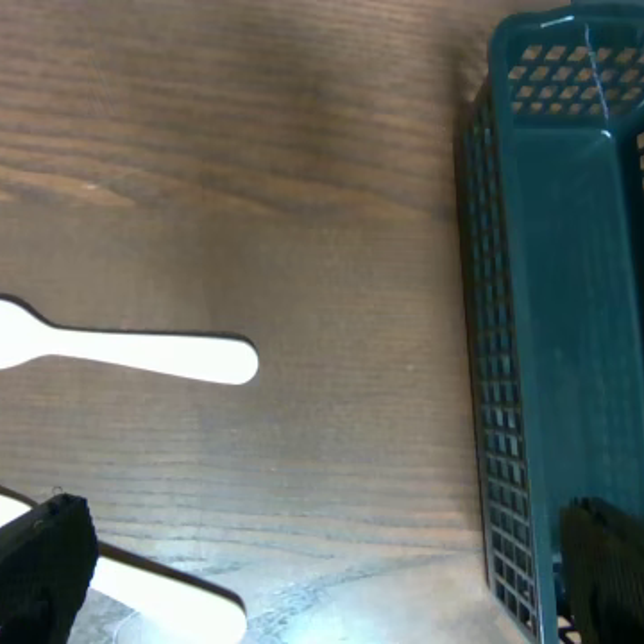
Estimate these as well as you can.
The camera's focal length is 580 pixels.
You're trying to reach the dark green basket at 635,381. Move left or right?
right

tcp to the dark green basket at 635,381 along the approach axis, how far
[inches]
8.2 in

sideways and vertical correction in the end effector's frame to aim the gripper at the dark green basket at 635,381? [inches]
7.0 in to the right and 4.0 in down

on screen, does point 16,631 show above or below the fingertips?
below

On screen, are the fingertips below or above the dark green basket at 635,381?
below

